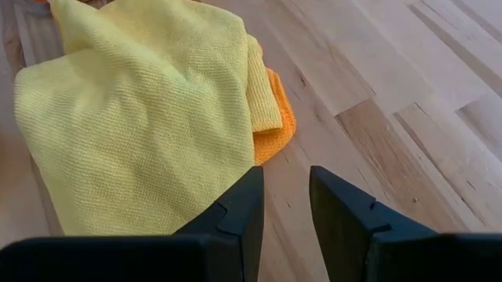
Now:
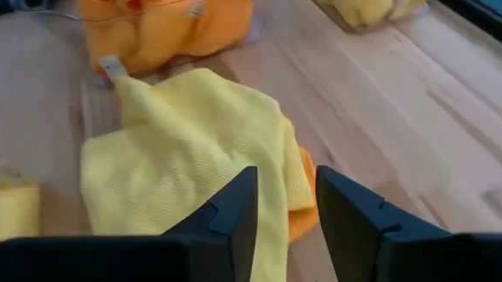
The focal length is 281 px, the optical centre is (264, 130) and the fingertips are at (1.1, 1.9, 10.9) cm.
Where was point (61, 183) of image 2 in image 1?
[2, 119]
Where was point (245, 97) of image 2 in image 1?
[204, 15]
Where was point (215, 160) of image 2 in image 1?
[168, 79]
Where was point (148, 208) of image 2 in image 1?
[94, 134]
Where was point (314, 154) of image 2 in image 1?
[283, 76]
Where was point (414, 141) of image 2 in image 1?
[393, 61]
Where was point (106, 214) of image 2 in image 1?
[47, 143]
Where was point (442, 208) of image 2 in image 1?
[417, 125]
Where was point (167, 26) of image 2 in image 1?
out of view
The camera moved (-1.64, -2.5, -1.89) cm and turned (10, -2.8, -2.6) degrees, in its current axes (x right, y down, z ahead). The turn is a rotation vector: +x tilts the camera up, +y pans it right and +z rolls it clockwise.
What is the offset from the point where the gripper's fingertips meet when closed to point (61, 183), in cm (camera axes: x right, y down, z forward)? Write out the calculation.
Same point in image 1: (2, 119)
Lens distortion: small
Without the rotation = (2, 119) rotated by (-10, 2.8, 2.6) degrees = (25, 156)
Shift in x = 25 - 61 = -36 px
Pixels from centre = 25 - 264 = -239 px
Depth = (focal length * move right - pixels from centre * move ahead) / shift = (281 * (-1.64) - (-239) * (-1.89)) / (-36) = (-460.84 - 451.71) / (-36) = -912.55 / (-36) = 25.3 cm
Right of the camera ≈ -18.5 cm
Down from the camera ≈ 4.9 cm
Offset = (right, down, depth) - fingertips = (-18.5, 4.9, 25.3) - (1.1, 1.9, 10.9) = (-19.6, 3.0, 14.4) cm
Between the fingers? no
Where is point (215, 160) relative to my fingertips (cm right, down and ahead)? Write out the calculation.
Same point in image 1: (168, 79)
Lens distortion: small
Without the rotation = (168, 79) rotated by (-10, 2.8, 2.6) degrees = (186, 125)
Shift in y = 125 - 160 = -35 px
Pixels from centre = 125 - 130 = -5 px
Depth = (focal length * move down - pixels from centre * move ahead) / shift = (281 * (-2.5) - (-5) * (-1.89)) / (-35) = (-702.5 - 9.45) / (-35) = -711.95 / (-35) = 20.3 cm
Right of the camera = (x - centre x) * depth / focal length = (215 - 264) * 20.3 / 281 = -3.5 cm
Down from the camera = (y - centre y) * depth / focal length = (160 - 130) * 20.3 / 281 = 2.2 cm
Offset = (right, down, depth) - fingertips = (-3.5, 2.2, 20.3) - (1.1, 1.9, 10.9) = (-4.6, 0.3, 9.4) cm
Between the fingers? no
